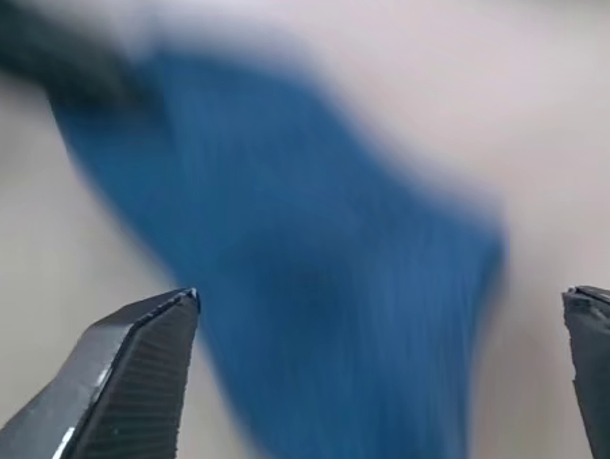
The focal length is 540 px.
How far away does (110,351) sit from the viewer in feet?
0.231

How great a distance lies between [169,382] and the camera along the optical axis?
0.279 ft

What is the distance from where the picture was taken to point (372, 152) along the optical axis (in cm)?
19.5

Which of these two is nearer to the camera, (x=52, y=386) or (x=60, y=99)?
(x=52, y=386)

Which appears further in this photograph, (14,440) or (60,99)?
(60,99)

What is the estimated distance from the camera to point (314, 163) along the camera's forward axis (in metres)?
0.188

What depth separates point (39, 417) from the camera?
62 mm

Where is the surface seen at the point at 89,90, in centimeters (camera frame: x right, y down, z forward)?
(-7.3, -4.8, 18.7)

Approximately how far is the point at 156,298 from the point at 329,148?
11.1 cm

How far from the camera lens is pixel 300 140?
0.194 meters

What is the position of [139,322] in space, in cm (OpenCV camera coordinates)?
(-2.4, 1.4, 7.8)

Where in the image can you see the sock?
[310,320]

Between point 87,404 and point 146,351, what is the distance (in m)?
0.014

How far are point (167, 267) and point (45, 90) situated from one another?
73mm

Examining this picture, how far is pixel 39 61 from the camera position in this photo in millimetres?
180

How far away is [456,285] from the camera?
6.27 inches

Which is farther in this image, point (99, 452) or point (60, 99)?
point (60, 99)
